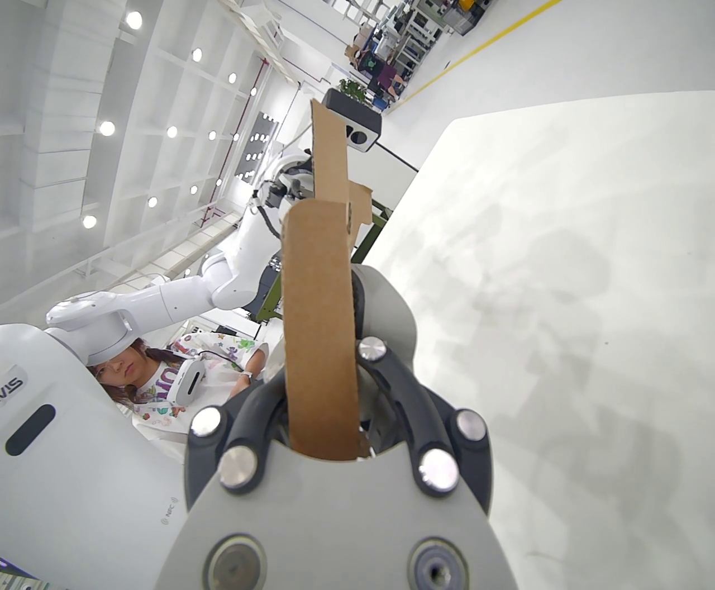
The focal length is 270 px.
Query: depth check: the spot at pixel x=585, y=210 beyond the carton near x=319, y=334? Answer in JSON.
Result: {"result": true}
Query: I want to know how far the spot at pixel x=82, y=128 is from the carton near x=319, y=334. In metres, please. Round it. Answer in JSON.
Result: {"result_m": 5.55}
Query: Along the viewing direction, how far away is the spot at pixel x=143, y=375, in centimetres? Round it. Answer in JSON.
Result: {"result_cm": 87}
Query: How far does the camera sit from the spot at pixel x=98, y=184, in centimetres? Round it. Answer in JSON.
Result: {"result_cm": 423}
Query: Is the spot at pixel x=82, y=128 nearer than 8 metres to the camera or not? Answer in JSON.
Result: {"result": true}
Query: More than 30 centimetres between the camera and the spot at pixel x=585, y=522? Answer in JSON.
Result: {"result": false}
